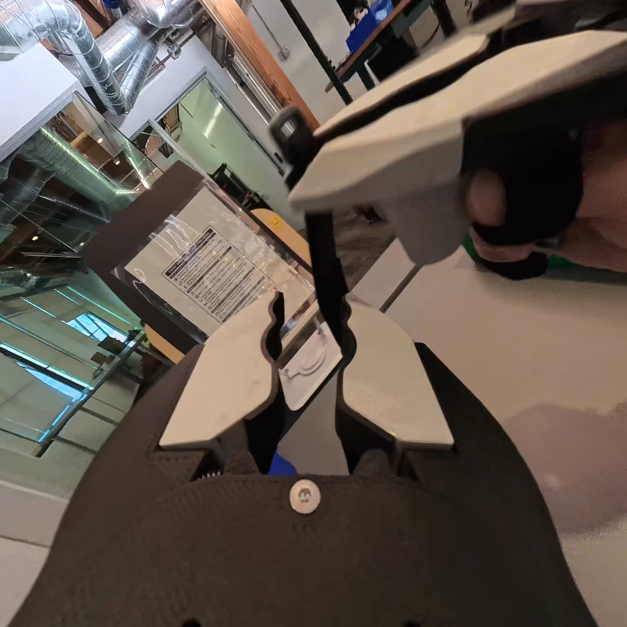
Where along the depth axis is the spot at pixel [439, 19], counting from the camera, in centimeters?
227.3 cm or so.

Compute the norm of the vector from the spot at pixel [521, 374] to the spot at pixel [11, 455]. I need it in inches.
Just about 152.6 in.

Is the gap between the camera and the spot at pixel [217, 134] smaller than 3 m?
No

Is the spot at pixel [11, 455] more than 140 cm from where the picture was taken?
Yes

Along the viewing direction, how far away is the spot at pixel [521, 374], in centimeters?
33.3 cm, roughly.

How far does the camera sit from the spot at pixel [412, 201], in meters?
Around 0.090 m.

